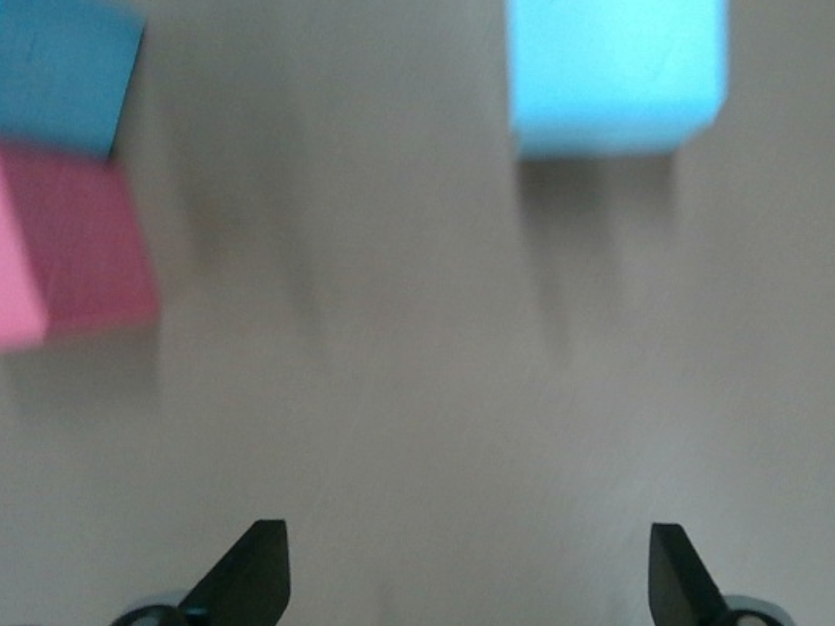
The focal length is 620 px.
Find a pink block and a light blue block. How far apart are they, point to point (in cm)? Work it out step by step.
Pink block: at (75, 271), depth ≈ 20.4 cm
Light blue block: at (617, 18), depth ≈ 17.2 cm
Offset across the image ≈ 18.9 cm
Depth offset = 20.4 - 17.2 = 3.2 cm
Straight-line distance = sqrt(offset across the image^2 + depth offset^2) = sqrt(18.9^2 + 3.2^2) = 19.2 cm
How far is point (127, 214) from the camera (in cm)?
23.6
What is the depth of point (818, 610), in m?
0.252
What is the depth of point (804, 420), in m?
0.243
